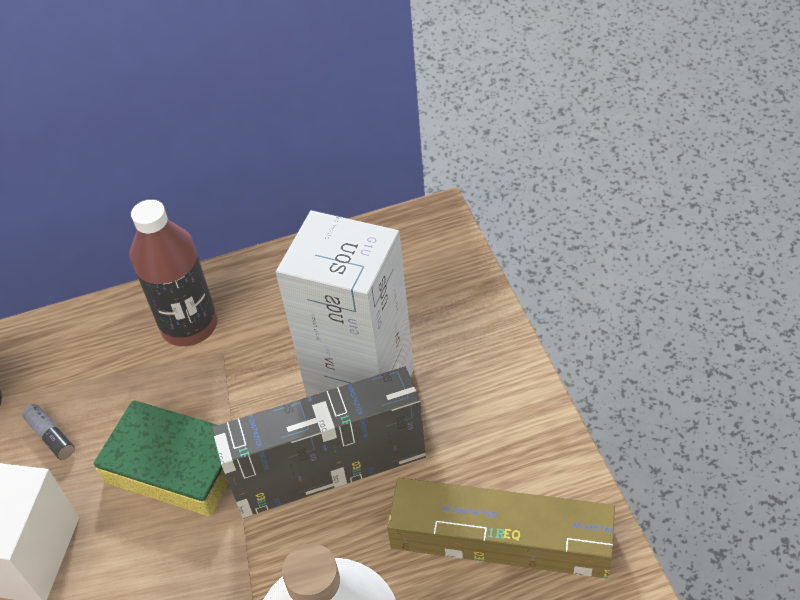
1. Can you measure the box at (321, 441) to the bottle at (171, 277) in millimeters? Roughly is fine. Reply in plain English.
Approximately 228mm.
2. Distance from camera to the sponge at (164, 458): does it exceed 500mm? (Y/N)
Y
3. Camera-to-box at (321, 441) range in millimeters? Roughly is fine. Reply in plain English.
Estimated at 894mm.
4. Which is further off, the spot at pixel (765, 572) or the spot at pixel (251, 422)? Reply in plain English.
I'd go with the spot at pixel (765, 572).
5. how far away is the bottle at (171, 277) from the camera in this shot
Use millimeters. Roughly is fine. Reply in plain English.
Estimated at 994mm.
6. How far does the camera sit from the spot at pixel (304, 386) in millimeters? Roughly is fine. Reply in plain English.
Close to 989mm.
7. camera to the spot at pixel (611, 399) distance pls
Use millimeters. Roughly is fine. Reply in plain English.
I'd say 1906mm.
8. how far away is the spot at pixel (209, 307) from the camera in this shot
Use millimeters. Roughly is fine. Reply in plain English.
1063mm from the camera.
